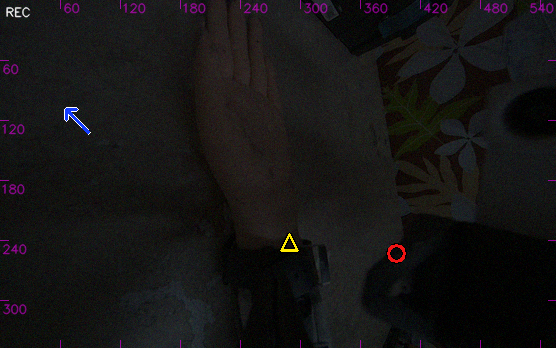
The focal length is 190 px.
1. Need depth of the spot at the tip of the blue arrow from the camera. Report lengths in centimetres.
9 centimeters.
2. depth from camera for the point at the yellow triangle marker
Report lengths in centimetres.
13 centimeters.
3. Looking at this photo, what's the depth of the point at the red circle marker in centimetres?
9 centimeters.
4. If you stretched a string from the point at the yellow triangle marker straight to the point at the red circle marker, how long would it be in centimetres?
6 centimeters.
